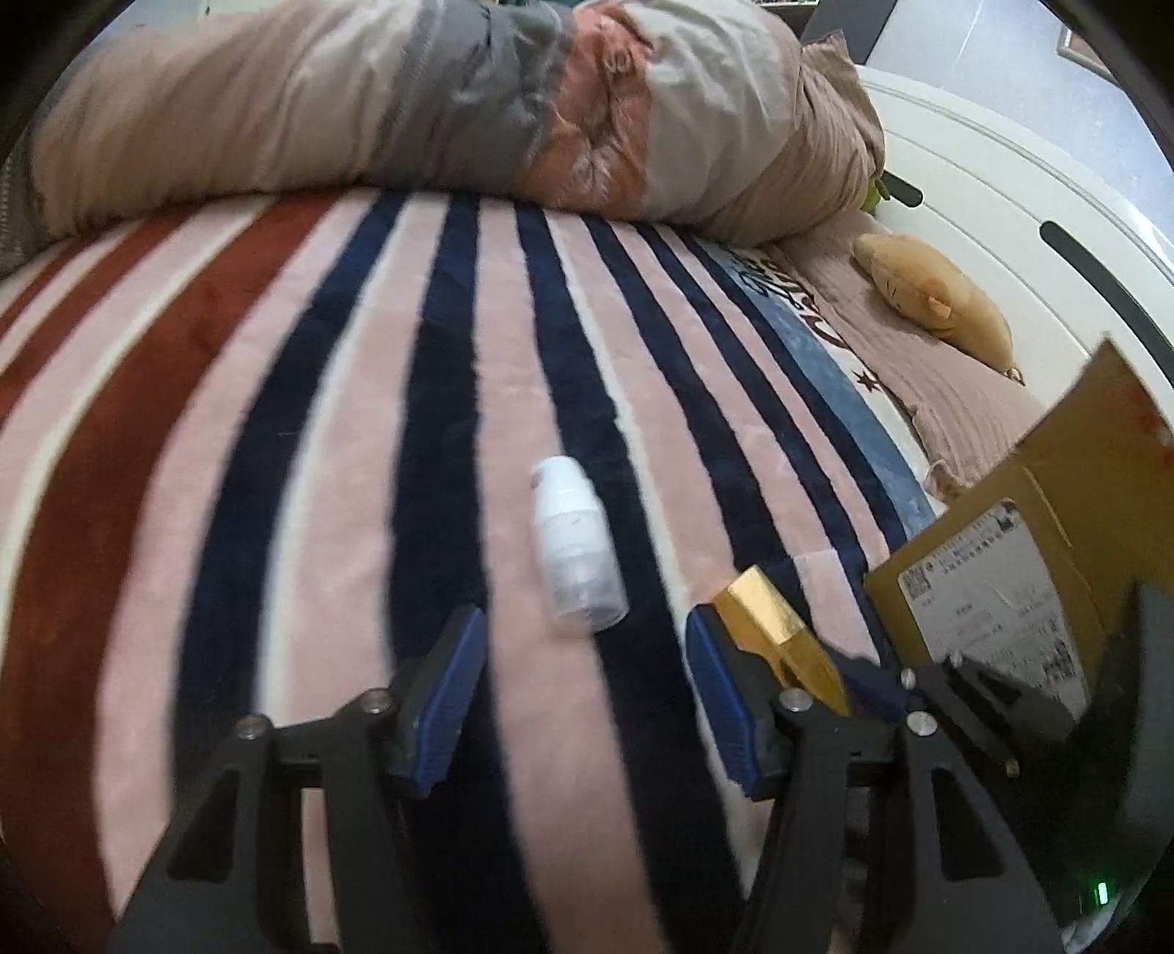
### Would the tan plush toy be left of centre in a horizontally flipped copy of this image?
Yes

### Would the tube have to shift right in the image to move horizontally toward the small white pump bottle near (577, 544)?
No

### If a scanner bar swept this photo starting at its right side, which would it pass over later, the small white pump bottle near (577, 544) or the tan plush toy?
The small white pump bottle

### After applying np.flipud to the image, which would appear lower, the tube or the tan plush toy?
The tan plush toy

